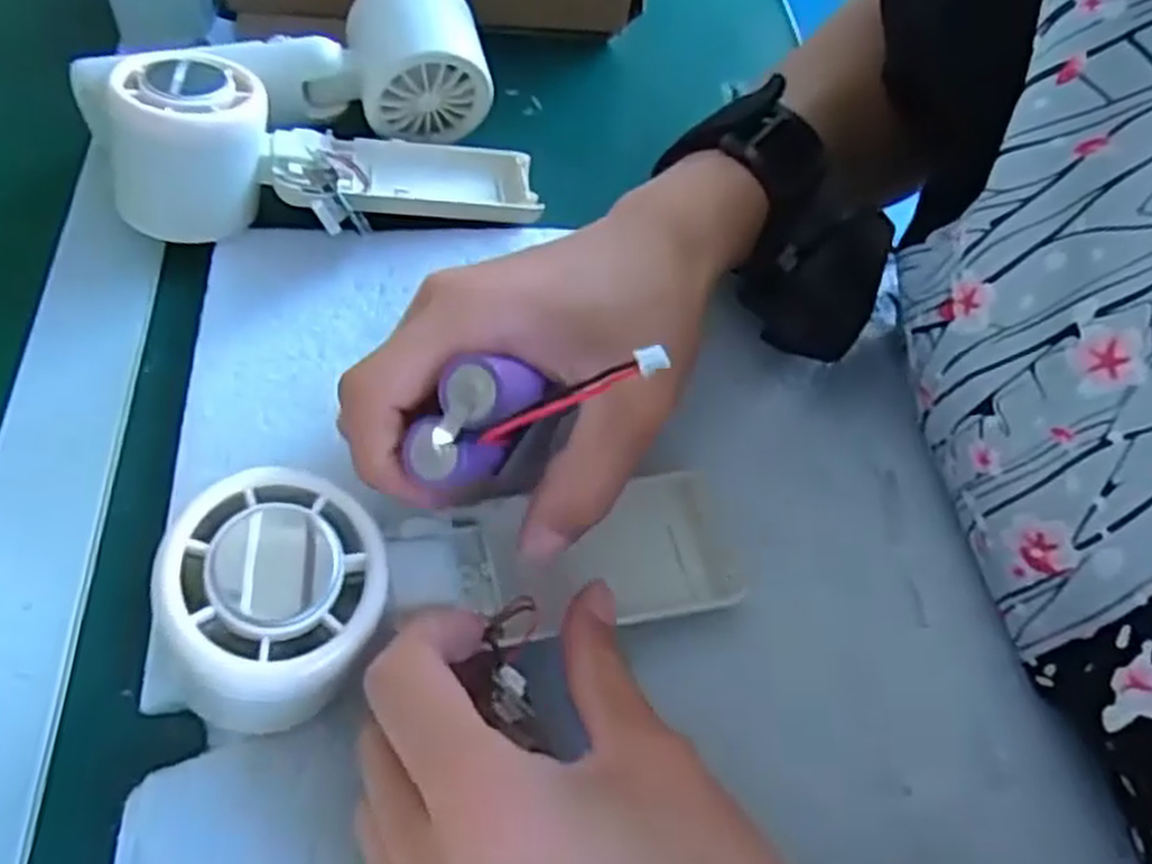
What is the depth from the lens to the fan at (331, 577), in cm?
24.6
